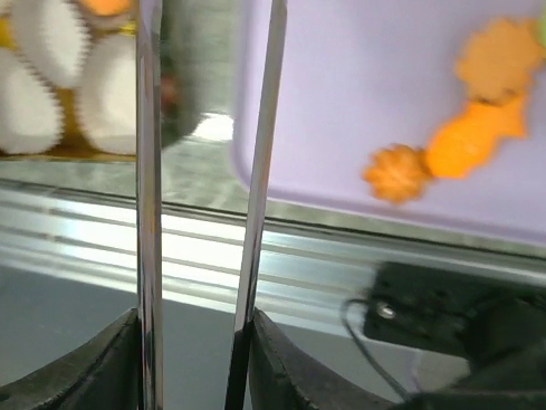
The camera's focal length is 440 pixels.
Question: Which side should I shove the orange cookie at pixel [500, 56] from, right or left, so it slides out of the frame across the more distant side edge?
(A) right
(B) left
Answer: (A)

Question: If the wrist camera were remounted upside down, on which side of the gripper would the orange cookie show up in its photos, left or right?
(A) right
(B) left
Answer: (B)

